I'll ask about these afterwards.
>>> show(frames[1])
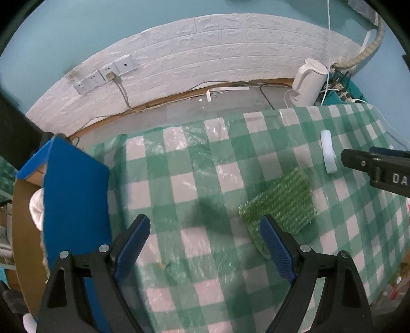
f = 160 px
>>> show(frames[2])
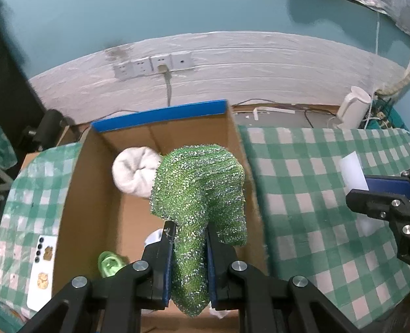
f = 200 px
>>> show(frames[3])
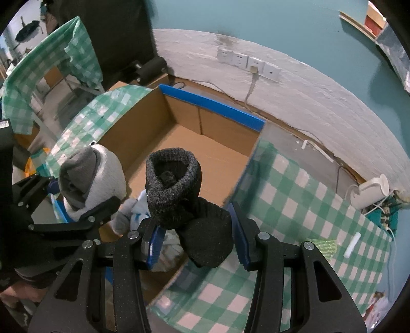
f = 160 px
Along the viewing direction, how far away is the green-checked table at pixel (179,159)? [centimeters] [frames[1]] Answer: approx. 20.5 cm
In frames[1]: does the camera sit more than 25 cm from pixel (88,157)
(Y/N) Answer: N
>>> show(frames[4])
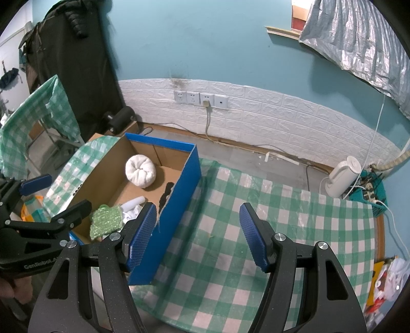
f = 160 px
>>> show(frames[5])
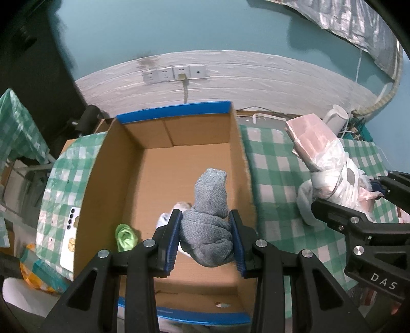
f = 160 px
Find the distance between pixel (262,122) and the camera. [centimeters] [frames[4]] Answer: approx. 80.2 cm
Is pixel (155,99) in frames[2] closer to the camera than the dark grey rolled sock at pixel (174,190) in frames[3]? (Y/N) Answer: N
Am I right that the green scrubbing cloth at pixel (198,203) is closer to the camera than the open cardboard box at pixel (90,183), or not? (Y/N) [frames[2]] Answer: Y
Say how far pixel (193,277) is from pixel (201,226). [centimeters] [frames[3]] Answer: approx. 19.2 cm
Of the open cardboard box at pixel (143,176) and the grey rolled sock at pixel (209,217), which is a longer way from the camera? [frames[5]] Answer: the open cardboard box
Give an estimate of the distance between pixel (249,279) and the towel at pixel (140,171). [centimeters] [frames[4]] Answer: approx. 36.1 cm
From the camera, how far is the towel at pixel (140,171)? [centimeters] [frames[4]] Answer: approx. 38.4 cm
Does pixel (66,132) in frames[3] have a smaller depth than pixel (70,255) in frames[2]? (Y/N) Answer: N
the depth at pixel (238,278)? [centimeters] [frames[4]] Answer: approx. 25.7 cm
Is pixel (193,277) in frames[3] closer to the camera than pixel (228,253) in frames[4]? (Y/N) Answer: Y
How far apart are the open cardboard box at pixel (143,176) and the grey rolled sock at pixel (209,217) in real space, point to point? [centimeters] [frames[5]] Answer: approx. 25.0 cm
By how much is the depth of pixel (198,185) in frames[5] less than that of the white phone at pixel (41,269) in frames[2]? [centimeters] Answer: 11.8 cm
